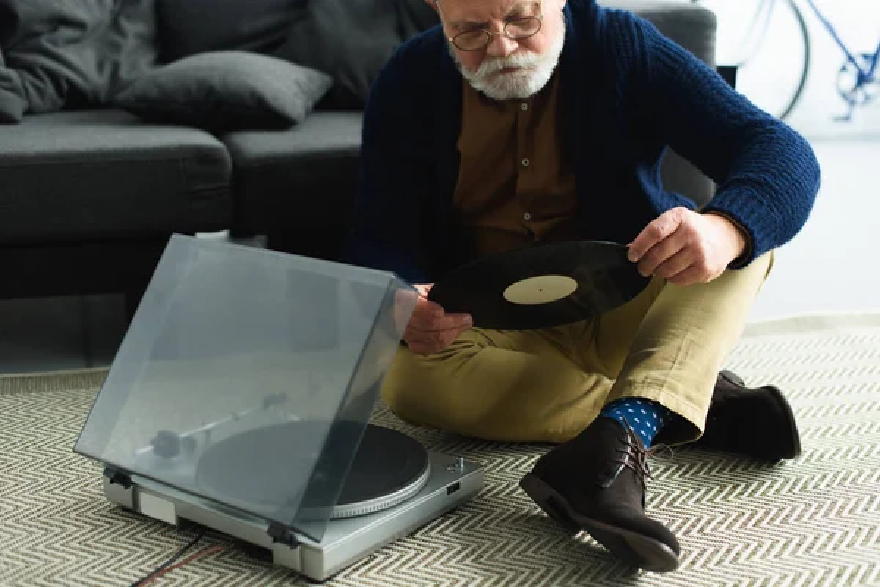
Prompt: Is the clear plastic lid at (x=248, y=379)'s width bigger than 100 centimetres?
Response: No

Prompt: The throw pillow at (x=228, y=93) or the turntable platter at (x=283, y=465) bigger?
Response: The throw pillow

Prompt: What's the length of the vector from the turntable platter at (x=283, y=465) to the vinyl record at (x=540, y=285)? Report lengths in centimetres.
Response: Around 45 centimetres

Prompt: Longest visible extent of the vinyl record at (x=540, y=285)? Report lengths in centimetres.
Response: Around 30 centimetres

